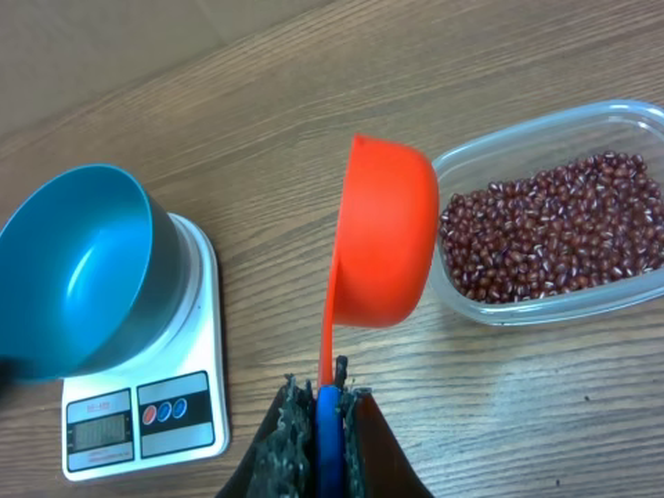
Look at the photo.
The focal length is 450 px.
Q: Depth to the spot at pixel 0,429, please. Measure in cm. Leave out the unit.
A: 42.9
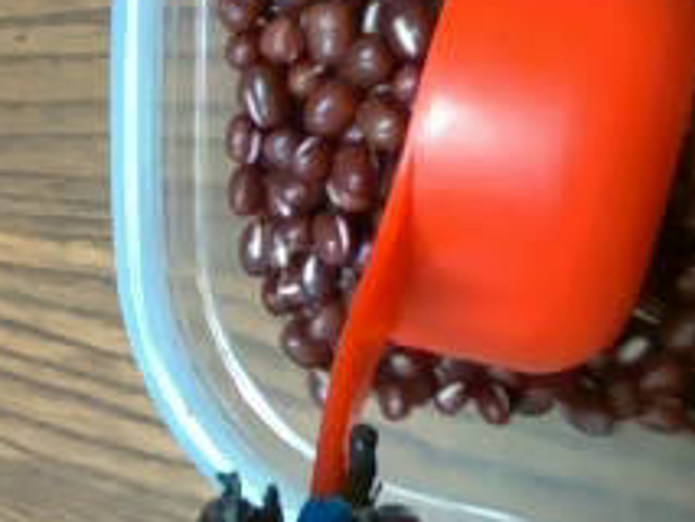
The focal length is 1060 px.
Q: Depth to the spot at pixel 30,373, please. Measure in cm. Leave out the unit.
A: 25.1
